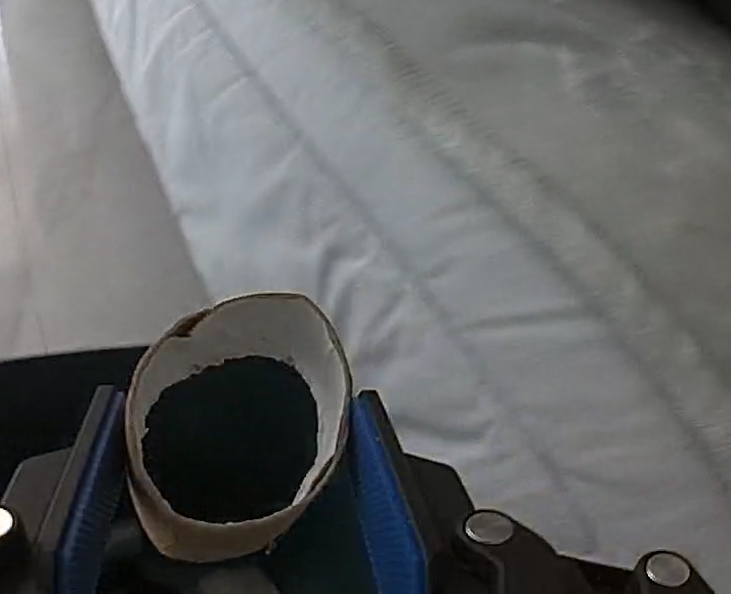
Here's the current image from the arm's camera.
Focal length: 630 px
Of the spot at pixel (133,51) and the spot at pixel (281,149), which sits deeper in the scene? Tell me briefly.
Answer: the spot at pixel (133,51)
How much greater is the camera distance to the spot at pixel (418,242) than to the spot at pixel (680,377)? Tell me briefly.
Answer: Looks like 7.1 cm.
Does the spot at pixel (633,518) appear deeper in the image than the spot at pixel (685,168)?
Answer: No.
